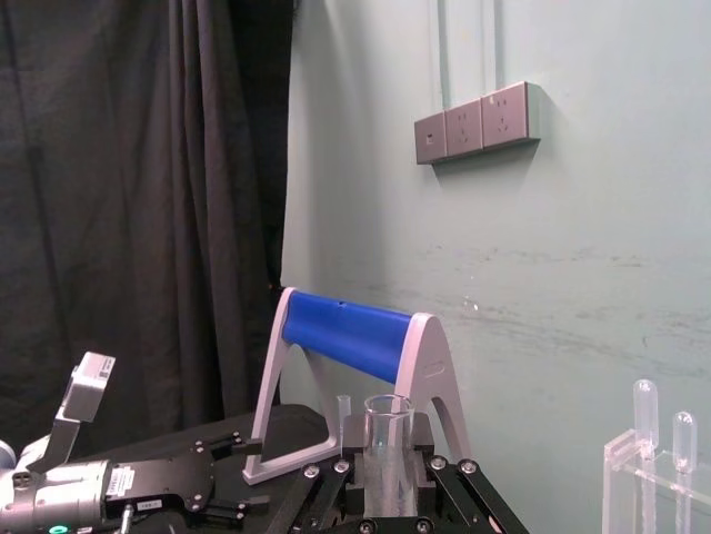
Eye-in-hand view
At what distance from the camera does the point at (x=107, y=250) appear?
In camera coordinates, the point at (x=107, y=250) has a depth of 1127 mm.

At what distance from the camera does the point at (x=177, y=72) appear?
In camera coordinates, the point at (x=177, y=72) has a depth of 1055 mm.

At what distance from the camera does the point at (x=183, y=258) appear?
In camera coordinates, the point at (x=183, y=258) has a depth of 1057 mm.

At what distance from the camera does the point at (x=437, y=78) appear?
In camera coordinates, the point at (x=437, y=78) has a depth of 872 mm.

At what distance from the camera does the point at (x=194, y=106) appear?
In camera coordinates, the point at (x=194, y=106) has a depth of 1013 mm.

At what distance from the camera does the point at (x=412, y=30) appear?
In camera coordinates, the point at (x=412, y=30) has a depth of 919 mm.

